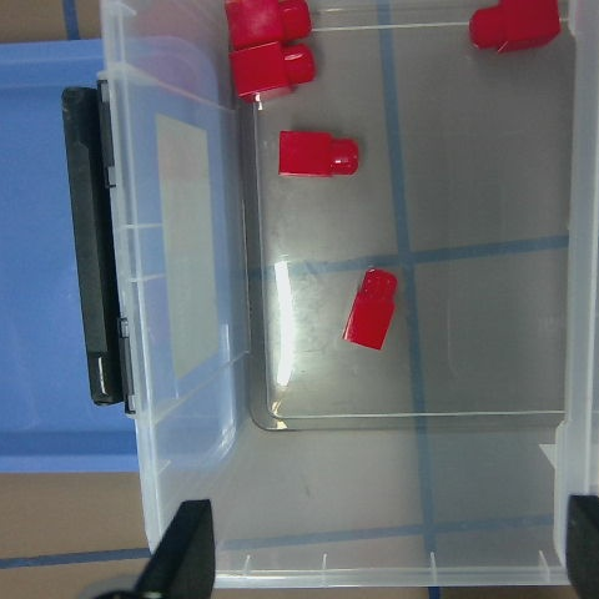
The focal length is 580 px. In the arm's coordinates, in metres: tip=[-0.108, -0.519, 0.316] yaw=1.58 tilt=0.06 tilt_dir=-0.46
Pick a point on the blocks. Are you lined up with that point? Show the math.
Blocks: pixel (372, 308)
Where the gripper would land: (367, 318)
Error right in the picture ~ 0.004 m
Error up in the picture ~ 0.007 m
Picture right, in the arm's axes = (cos(yaw), sin(yaw)) = (cos(1.58), sin(1.58)) = (-0.009, 1.000)
Picture up, in the arm's axes = (-sin(yaw), cos(yaw)) = (-1.000, -0.009)
Move = error right * picture right + error up * picture up = 0.004 * (-0.009, 1.000) + 0.007 * (-1.000, -0.009) = (-0.007, 0.004) m
Target = tip + move = (-0.108, -0.519) + (-0.007, 0.004) = (-0.115, -0.515) m
Distance to move = sqrt((-0.007)**2 + 0.004**2) = 0.008 m
Lined up (within 0.02 m)? 0.008 < 0.02, so yes
